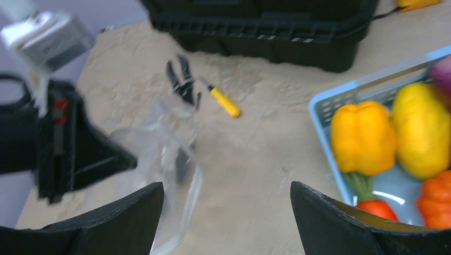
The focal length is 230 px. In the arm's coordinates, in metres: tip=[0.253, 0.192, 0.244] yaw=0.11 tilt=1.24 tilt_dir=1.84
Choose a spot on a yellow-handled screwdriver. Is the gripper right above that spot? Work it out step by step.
Yellow-handled screwdriver: pixel (229, 106)
Spot straight below the gripper: (293, 219)
Error right in the picture ~ -0.088 m
Error up in the picture ~ 0.203 m
Picture right, in the arm's axes = (cos(yaw), sin(yaw)) = (cos(0.11), sin(0.11)) = (0.994, 0.110)
Picture up, in the arm's axes = (-sin(yaw), cos(yaw)) = (-0.110, 0.994)
Move = error right * picture right + error up * picture up = -0.088 * (0.994, 0.110) + 0.203 * (-0.110, 0.994) = (-0.110, 0.192) m
Target = tip + move = (0.253, 0.192) + (-0.110, 0.192) = (0.143, 0.384) m
Distance to move = sqrt((-0.110)**2 + 0.192**2) = 0.221 m
Lined up (within 0.02 m)? 0.221 >= 0.02, so no
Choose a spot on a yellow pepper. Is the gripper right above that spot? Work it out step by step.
Yellow pepper: pixel (362, 130)
Spot straight below the gripper: (293, 219)
Error right in the picture ~ 0.105 m
Error up in the picture ~ 0.081 m
Picture right, in the arm's axes = (cos(yaw), sin(yaw)) = (cos(0.11), sin(0.11)) = (0.994, 0.110)
Picture up, in the arm's axes = (-sin(yaw), cos(yaw)) = (-0.110, 0.994)
Move = error right * picture right + error up * picture up = 0.105 * (0.994, 0.110) + 0.081 * (-0.110, 0.994) = (0.095, 0.092) m
Target = tip + move = (0.253, 0.192) + (0.095, 0.092) = (0.348, 0.284) m
Distance to move = sqrt(0.095**2 + 0.092**2) = 0.132 m
Lined up (within 0.02 m)? 0.132 >= 0.02, so no
